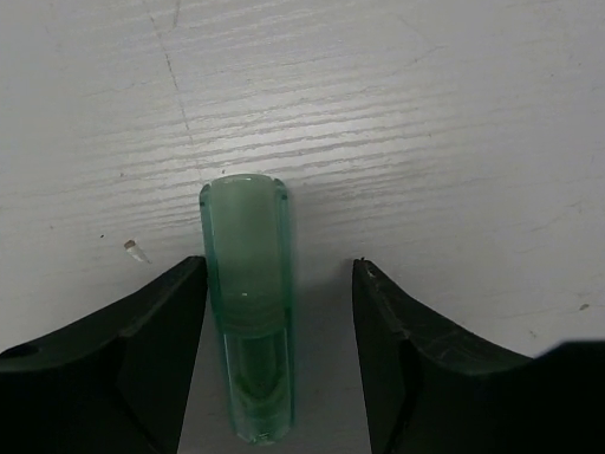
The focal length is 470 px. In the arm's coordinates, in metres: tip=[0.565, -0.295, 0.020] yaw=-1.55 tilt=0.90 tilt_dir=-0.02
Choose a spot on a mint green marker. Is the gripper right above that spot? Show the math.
Mint green marker: pixel (245, 206)
Spot straight below the gripper: (278, 268)
Gap right in the picture ≈ -0.010 m
Gap up in the picture ≈ 0.019 m
Picture right, in the arm's axes = (cos(yaw), sin(yaw)) = (cos(-1.55), sin(-1.55)) = (0.021, -1.000)
Picture up, in the arm's axes = (-sin(yaw), cos(yaw)) = (1.000, 0.021)
Move = gap right * picture right + gap up * picture up = -0.010 * (0.021, -1.000) + 0.019 * (1.000, 0.021) = (0.019, 0.010) m
Target = tip + move = (0.565, -0.295) + (0.019, 0.010) = (0.584, -0.285) m
Distance to move = sqrt(0.019^2 + 0.010^2) = 0.021 m
Lined up (within 0.02 m)? 0.021 >= 0.02, so no
